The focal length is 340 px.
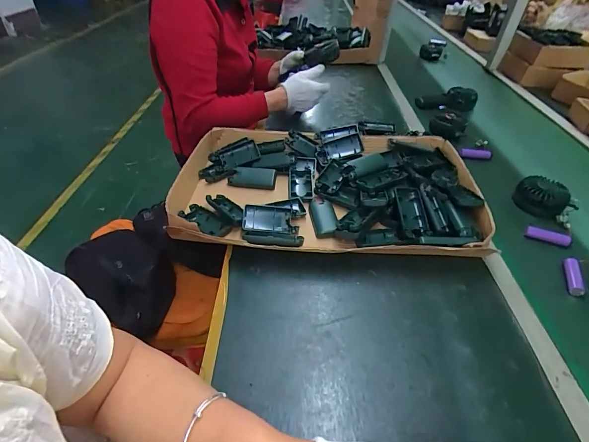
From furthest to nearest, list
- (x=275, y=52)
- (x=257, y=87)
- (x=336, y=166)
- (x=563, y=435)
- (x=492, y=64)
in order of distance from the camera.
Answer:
(x=492, y=64) > (x=275, y=52) > (x=257, y=87) > (x=336, y=166) > (x=563, y=435)

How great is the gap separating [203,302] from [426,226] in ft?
1.393

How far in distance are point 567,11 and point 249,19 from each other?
1543 mm

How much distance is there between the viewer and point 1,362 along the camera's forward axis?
20.0 centimetres

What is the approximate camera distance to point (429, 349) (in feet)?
1.387

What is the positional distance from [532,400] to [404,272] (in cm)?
21.0

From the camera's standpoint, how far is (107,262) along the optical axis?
620 mm

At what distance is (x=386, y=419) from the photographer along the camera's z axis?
1.191 feet

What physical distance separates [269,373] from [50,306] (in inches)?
9.58

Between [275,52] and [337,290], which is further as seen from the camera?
[275,52]

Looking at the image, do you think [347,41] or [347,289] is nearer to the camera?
[347,289]

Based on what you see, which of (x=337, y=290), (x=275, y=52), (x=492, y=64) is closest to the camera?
(x=337, y=290)

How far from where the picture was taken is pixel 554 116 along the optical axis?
38.83 inches

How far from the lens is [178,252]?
0.668 m

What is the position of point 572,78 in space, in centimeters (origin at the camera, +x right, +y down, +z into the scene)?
(89.3, -45.9, 109.0)

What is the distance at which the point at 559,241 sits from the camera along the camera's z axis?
0.573m

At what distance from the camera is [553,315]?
49.7 cm

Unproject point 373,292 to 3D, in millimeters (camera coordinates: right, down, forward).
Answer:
(114, 103, 488)

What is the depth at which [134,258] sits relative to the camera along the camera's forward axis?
650mm

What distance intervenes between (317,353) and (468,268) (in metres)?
0.271

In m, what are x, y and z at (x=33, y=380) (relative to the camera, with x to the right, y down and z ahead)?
(-0.174, 0.106, 0.226)

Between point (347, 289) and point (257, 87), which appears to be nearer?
point (347, 289)

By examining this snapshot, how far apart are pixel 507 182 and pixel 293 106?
1.685 ft
